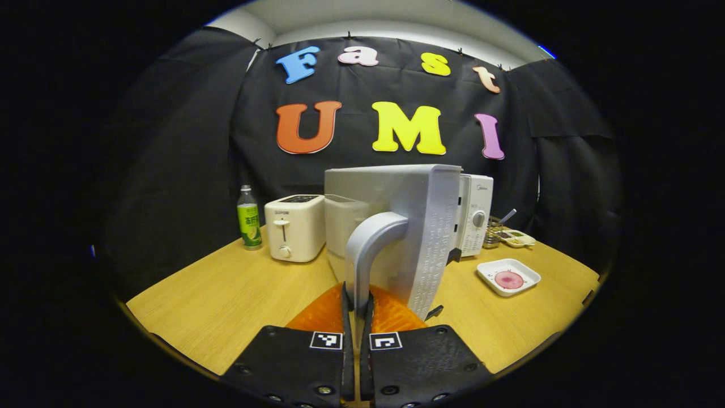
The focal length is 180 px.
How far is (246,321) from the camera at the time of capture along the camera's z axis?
177 mm

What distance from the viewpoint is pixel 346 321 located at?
8.3 cm

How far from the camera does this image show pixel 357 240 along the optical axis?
0.107m

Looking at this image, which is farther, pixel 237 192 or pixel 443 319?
pixel 237 192

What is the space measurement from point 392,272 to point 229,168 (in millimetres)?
851

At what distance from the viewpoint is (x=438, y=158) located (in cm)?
75.2

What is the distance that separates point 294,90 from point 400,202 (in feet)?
3.044

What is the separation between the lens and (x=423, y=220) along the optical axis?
0.325 feet

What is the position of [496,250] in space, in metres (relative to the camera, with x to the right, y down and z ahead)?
(0.423, 0.153, 0.427)

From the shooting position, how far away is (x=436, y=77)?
0.687 meters

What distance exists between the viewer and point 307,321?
80 mm

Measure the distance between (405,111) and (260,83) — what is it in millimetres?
777

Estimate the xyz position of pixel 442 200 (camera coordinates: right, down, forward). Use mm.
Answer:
(49, -4, 100)

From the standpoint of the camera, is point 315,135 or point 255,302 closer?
point 255,302

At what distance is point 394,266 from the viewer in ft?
0.399

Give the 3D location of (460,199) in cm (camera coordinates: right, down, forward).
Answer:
(24.3, -2.1, 39.0)

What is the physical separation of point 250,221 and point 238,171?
0.454m

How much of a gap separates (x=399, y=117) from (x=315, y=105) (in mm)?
392

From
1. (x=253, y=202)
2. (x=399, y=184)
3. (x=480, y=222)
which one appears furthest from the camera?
(x=253, y=202)

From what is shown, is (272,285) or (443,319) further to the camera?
(272,285)

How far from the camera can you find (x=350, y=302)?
0.108 meters

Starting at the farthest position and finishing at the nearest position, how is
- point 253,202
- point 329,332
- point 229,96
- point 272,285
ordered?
point 229,96
point 253,202
point 272,285
point 329,332

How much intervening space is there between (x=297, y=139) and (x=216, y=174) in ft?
1.333
